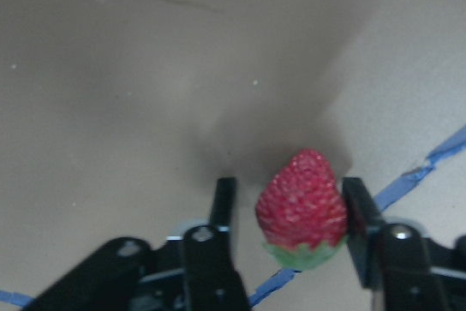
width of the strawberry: 1.2 inches
